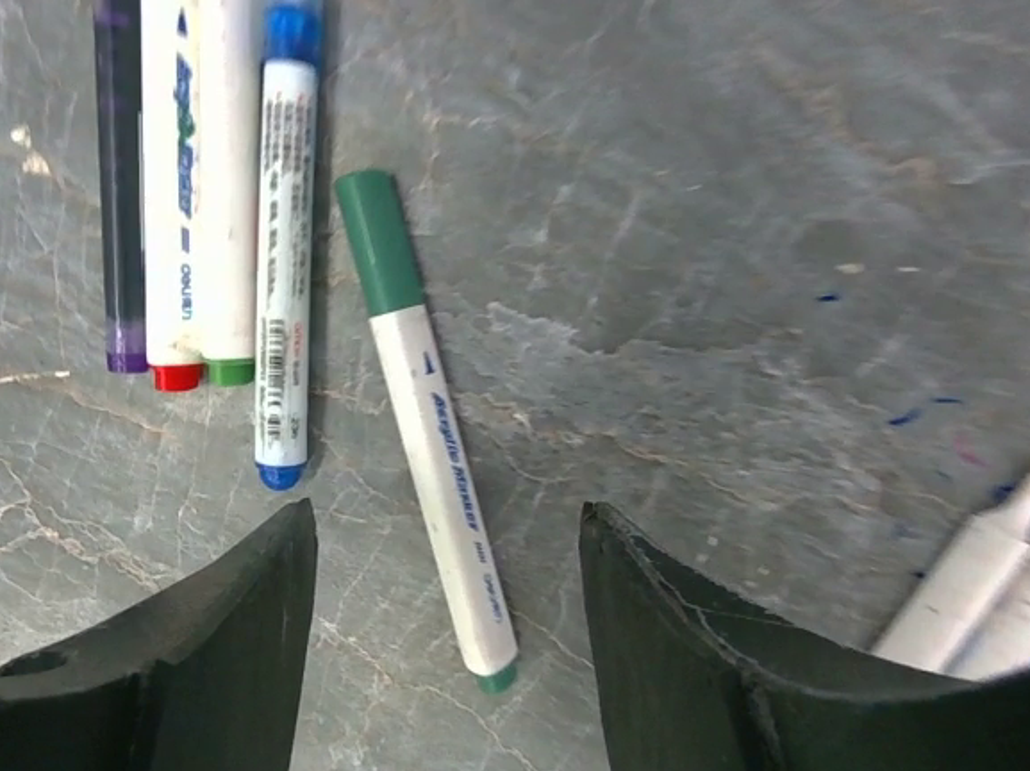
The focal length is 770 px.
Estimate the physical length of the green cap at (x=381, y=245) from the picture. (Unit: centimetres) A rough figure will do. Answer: That's around 3 cm.
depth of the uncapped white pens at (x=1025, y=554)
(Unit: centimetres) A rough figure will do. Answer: Roughly 16 cm from the viewpoint.
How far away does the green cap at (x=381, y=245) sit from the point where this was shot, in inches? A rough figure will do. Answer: Its depth is about 7 in.
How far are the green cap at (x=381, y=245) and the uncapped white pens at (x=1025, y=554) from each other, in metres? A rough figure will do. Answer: About 0.15 m.
